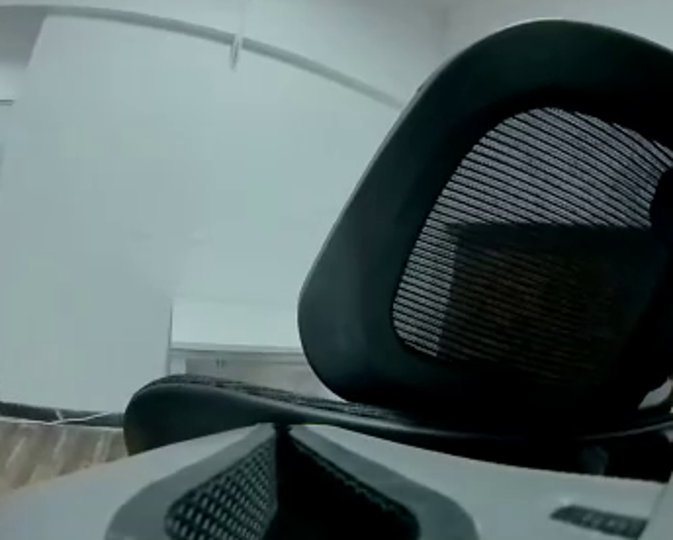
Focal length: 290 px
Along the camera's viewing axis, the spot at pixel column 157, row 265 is 50 inches out.
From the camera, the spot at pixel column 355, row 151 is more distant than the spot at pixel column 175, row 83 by 22 inches.
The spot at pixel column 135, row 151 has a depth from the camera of 45 inches.
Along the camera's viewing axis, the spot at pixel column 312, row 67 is 61 inches out.
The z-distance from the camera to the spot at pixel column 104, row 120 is 41 inches.
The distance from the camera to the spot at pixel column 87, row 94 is 39 inches.
